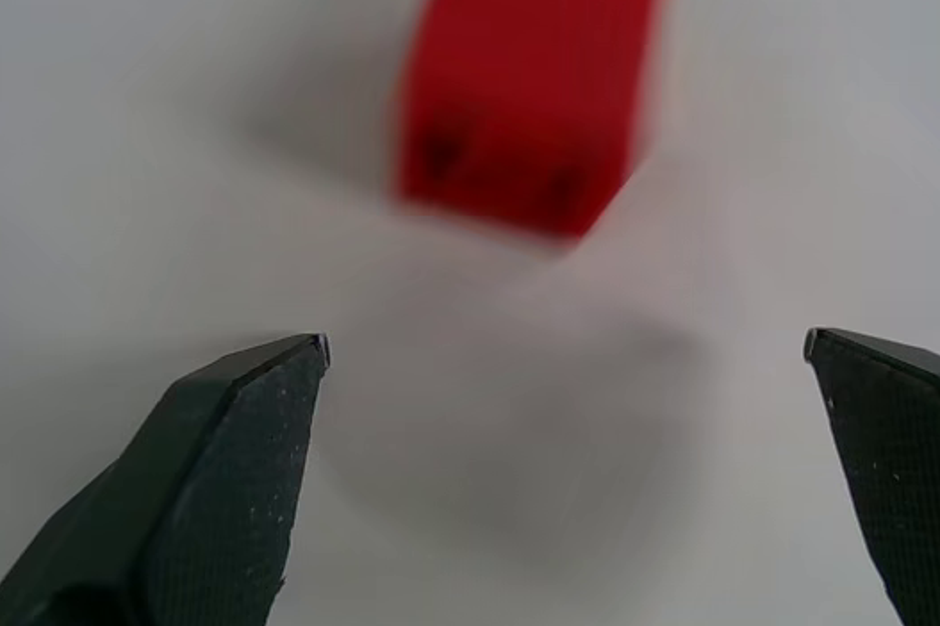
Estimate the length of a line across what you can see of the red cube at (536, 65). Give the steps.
Actual size ≈ 3.4 cm
Edges: (416, 31), (648, 98)
Size in pixels = sqrt((648 - 416)^2 + (98 - 31)^2) = 241 px
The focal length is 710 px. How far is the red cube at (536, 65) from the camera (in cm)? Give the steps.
Distance from the camera = focal length * actual size / size in pixels = 710 * 3.4 / 241 = 10.0 cm
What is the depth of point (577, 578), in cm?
10.7
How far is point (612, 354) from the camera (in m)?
0.124
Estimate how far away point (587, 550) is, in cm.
11.0
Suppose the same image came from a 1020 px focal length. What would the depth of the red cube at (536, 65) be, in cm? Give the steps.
Distance from the camera = focal length * actual size / size in pixels = 1020 * 3.4 / 241 = 14.4 cm
